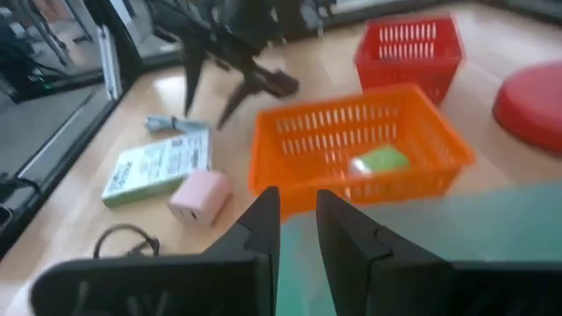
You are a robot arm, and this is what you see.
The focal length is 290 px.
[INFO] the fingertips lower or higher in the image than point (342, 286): Higher.
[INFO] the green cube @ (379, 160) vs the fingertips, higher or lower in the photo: Higher.
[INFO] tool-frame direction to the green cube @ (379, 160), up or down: Down.
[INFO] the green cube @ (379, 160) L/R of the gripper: Right.
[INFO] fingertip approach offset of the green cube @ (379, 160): 12.0 cm.
